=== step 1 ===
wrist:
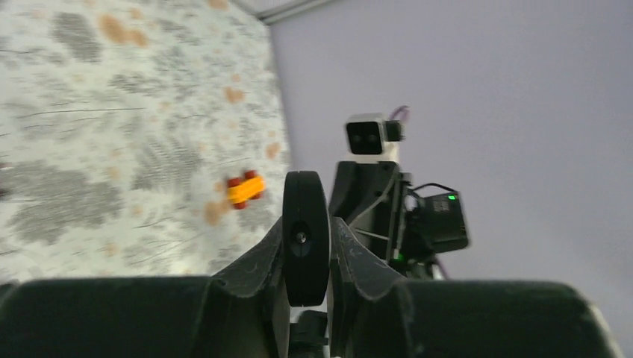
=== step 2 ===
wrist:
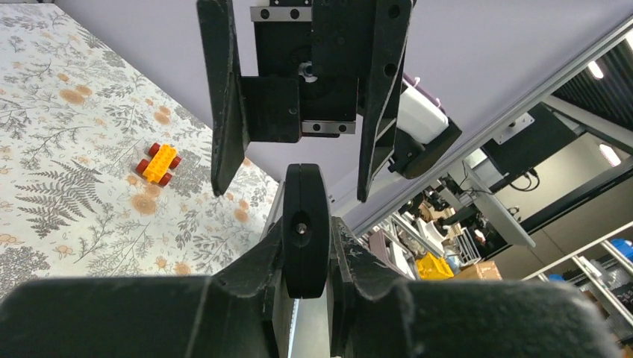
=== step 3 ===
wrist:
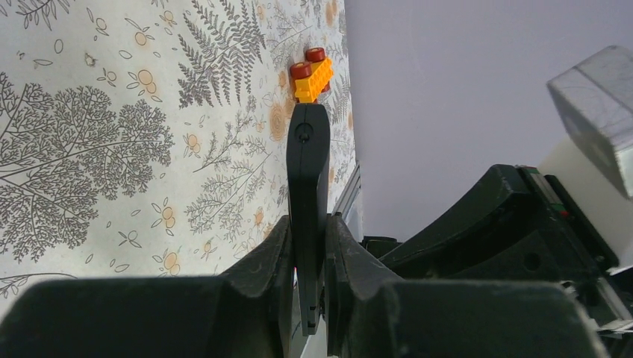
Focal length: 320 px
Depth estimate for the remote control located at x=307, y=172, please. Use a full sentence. The remote control located at x=307, y=172 sits 3.7 inches from the camera.
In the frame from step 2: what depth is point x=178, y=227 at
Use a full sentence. Point x=178, y=227 appears at a camera distance of 23.4 inches.
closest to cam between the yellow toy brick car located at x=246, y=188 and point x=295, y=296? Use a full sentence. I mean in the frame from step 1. In the comparison between the yellow toy brick car located at x=246, y=188 and point x=295, y=296, the closer to the camera is point x=295, y=296.
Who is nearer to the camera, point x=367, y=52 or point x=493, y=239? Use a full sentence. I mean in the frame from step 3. Looking at point x=367, y=52 and point x=493, y=239, what sits nearer the lens is point x=493, y=239.
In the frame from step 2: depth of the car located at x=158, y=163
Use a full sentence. The camera is separated from the car located at x=158, y=163 by 24.5 inches.
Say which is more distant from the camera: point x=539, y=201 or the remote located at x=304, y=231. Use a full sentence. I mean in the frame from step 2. For point x=539, y=201 versus the remote located at x=304, y=231, the deeper object is point x=539, y=201.
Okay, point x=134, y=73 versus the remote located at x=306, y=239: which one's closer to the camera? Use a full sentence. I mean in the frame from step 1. Of point x=134, y=73 and the remote located at x=306, y=239, nearest the camera position is the remote located at x=306, y=239.
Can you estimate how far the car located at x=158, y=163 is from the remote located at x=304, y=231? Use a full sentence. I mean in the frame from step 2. The straight-line distance between the remote located at x=304, y=231 and the car located at x=158, y=163 is 24.3 inches.
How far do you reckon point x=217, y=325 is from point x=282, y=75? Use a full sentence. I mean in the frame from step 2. Measured in 3D, the distance from point x=217, y=325 to point x=282, y=75 is 8.9 inches.
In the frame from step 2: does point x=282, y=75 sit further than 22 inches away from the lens No.
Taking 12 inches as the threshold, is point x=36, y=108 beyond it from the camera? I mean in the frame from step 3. No.
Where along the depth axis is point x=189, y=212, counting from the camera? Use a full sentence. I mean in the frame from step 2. Along the camera's viewing axis, point x=189, y=212 is 25.0 inches out.
